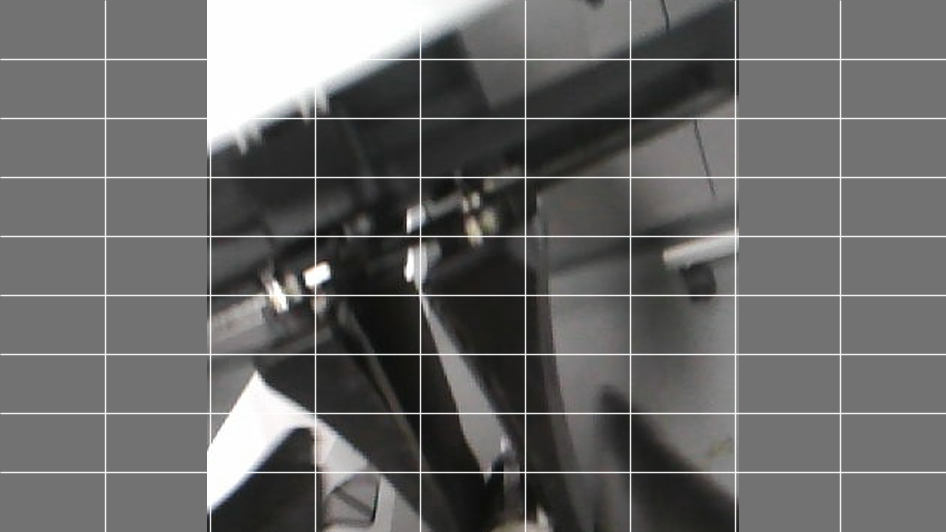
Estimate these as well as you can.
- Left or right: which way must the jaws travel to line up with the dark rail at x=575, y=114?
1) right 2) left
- 1)
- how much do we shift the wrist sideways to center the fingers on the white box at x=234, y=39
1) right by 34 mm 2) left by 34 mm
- 2)
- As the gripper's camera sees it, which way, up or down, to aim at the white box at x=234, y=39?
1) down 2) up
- 2)
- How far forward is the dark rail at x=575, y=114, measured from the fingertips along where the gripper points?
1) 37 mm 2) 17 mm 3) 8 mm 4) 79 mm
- 1)
